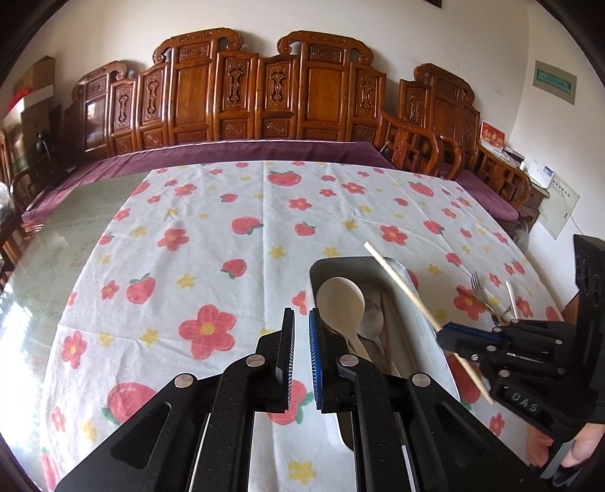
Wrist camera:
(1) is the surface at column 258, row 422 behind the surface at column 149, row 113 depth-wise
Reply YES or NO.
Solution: NO.
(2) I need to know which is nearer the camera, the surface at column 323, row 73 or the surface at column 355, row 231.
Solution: surface at column 355, row 231
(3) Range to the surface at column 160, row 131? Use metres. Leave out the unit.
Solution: 0.970
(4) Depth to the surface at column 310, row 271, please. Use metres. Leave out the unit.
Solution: 0.249
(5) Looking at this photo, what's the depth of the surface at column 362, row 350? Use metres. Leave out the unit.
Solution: 0.220
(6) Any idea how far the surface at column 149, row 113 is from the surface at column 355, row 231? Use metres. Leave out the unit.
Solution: 1.308
